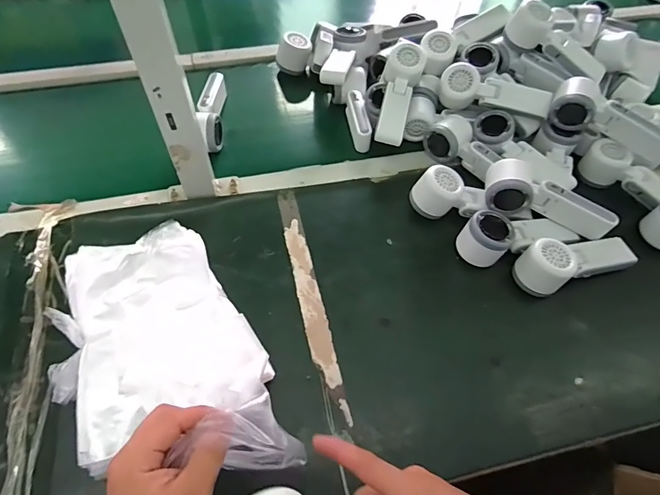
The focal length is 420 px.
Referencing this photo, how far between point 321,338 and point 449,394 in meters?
0.157

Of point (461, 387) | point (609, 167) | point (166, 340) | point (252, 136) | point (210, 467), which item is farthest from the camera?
point (252, 136)

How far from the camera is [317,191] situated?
61.0 cm

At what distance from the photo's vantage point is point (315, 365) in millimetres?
472

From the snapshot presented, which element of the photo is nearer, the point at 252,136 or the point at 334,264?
the point at 334,264

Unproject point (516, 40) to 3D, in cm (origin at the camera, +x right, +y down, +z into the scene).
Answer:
(29.5, -32.7, 66.6)

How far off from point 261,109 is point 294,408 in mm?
633

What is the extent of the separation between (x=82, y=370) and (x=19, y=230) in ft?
0.864

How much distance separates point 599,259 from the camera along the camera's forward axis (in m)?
0.534

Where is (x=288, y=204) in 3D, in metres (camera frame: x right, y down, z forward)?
(-0.059, -0.060, 0.594)

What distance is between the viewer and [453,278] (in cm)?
55.0

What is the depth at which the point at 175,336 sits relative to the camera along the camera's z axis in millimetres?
426

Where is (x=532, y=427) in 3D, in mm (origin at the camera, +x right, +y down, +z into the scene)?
(212, 188, 439)

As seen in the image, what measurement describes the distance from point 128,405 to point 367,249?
0.321 m

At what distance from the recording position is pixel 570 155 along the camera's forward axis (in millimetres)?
649

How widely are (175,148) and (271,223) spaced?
0.504 ft

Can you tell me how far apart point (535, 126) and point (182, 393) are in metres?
0.619

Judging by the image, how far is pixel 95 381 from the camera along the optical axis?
1.316 feet

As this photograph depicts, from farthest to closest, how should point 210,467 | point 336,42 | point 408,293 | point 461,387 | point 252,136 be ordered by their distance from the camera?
point 252,136 → point 336,42 → point 408,293 → point 461,387 → point 210,467

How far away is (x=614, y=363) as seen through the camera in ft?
1.605

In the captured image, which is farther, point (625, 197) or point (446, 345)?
point (625, 197)

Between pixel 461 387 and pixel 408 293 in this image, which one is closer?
pixel 461 387

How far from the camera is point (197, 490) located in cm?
28.5
